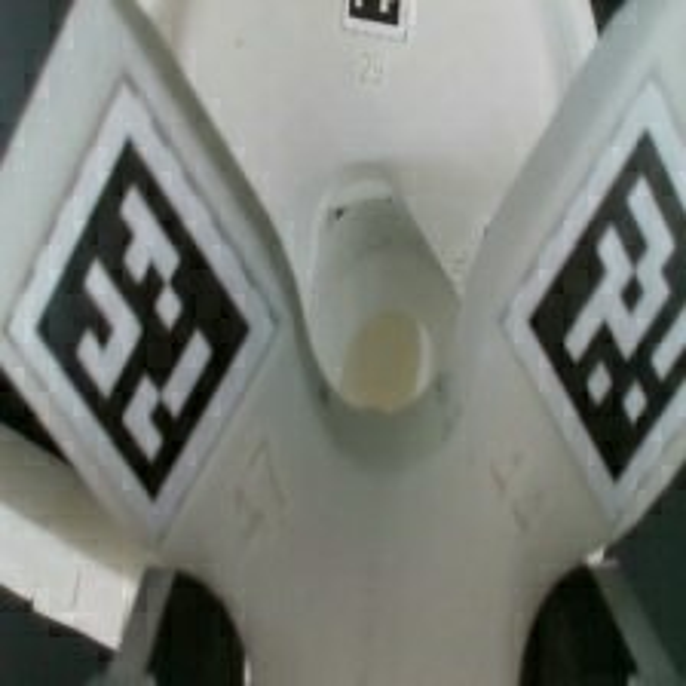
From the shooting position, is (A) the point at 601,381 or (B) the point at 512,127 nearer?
(A) the point at 601,381

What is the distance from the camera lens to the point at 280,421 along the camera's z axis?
0.065m

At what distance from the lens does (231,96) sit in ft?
0.638

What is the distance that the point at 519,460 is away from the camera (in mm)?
67

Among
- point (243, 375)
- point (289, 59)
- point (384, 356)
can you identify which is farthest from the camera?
point (289, 59)

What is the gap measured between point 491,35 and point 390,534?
6.29 inches

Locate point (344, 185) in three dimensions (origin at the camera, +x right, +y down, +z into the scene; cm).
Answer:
(-0.1, -3.5, 19.7)

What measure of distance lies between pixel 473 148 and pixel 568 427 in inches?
5.82

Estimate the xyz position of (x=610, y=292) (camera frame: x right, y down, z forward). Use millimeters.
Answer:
(34, -3, 62)

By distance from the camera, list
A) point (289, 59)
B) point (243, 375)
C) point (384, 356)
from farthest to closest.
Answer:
point (289, 59) → point (384, 356) → point (243, 375)

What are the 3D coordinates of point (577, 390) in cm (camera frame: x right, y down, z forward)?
(3.1, 0.4, 6.5)

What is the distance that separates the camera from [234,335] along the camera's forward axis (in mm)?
62

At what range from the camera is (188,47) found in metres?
0.190

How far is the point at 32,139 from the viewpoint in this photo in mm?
56

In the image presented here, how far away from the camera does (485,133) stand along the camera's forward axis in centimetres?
20.2

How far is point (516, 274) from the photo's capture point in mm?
62

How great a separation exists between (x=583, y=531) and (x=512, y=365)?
0.74 inches

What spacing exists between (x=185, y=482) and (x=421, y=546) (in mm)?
34

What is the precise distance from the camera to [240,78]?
0.193m

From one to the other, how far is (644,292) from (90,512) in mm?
218

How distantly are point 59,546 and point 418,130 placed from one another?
0.576 ft

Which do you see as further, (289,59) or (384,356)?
(289,59)
